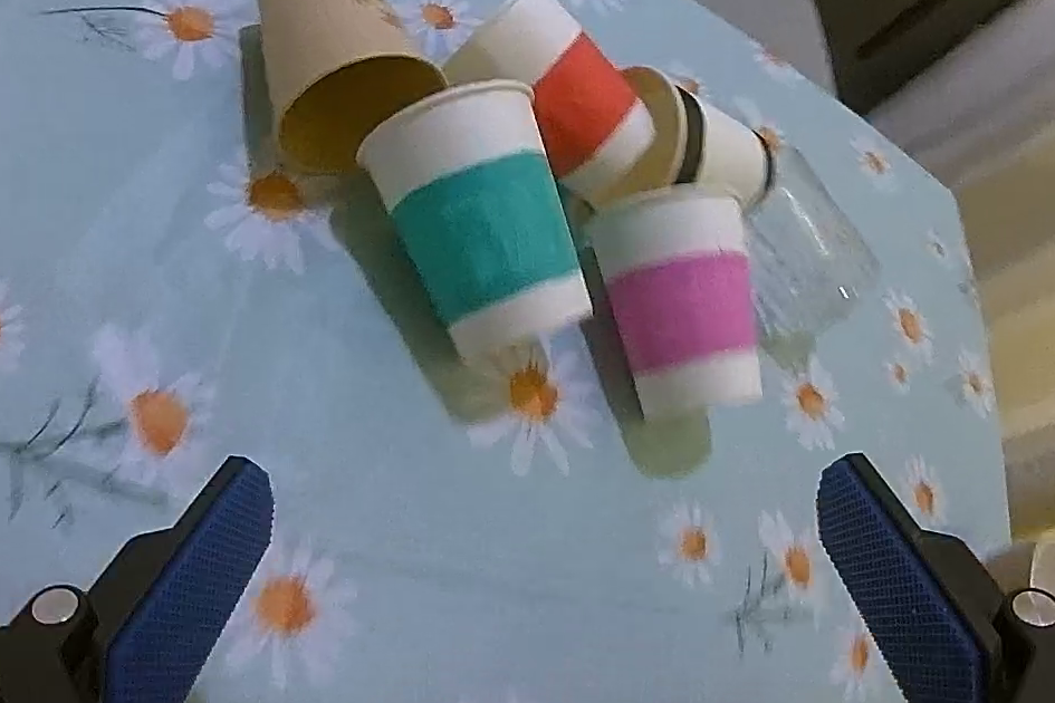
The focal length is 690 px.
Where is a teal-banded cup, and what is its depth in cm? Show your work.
Location: (462, 173)
Endpoints: (433, 95), (520, 341)
Apparent size = sqrt((520 - 433)**2 + (341 - 95)**2) = 261 px
Actual size ~ 9.2 cm
Depth = focal length * actual size / apparent size = 690 * 9.2 / 261 = 24.3 cm
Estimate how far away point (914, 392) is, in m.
0.445
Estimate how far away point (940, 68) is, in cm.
107.0
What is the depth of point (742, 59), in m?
0.498
